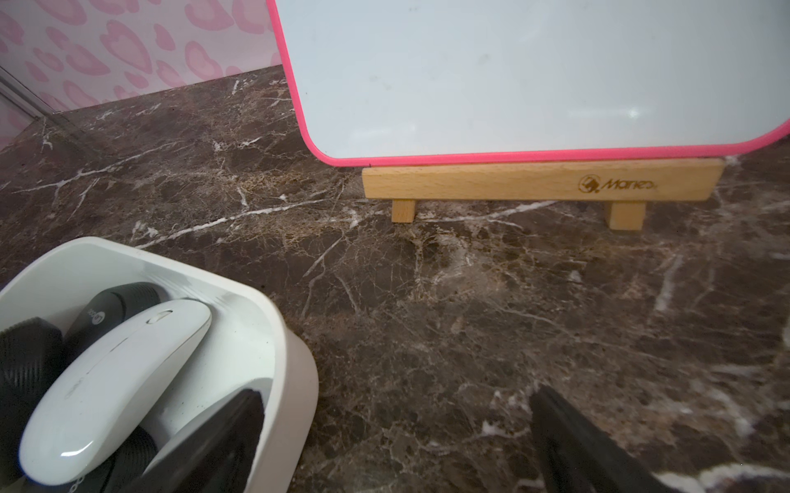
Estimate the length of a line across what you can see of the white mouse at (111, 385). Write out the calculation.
Real size ~ 5.7 cm
Edges: (78, 357), (145, 415)
Apparent size = sqrt((145 - 78)**2 + (415 - 357)**2) = 89 px
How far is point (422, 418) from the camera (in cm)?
16.3
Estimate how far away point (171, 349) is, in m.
0.183
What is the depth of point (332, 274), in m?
0.225
